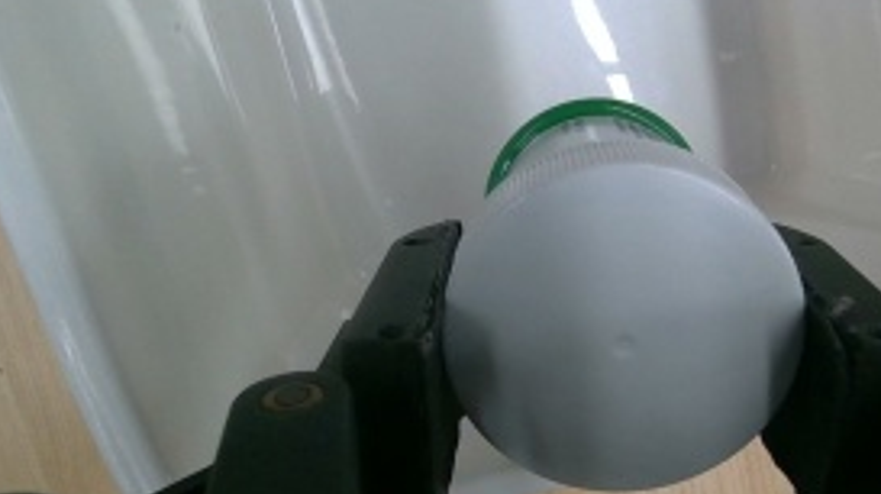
Query: How much is the width of the white bottle?
Result: 4.2 centimetres
Query: Looking at this photo, what's the depth of the white bottle?
Result: 8.1 centimetres
Query: How far away from the viewer does the white plastic bin sit?
Result: 21.2 centimetres
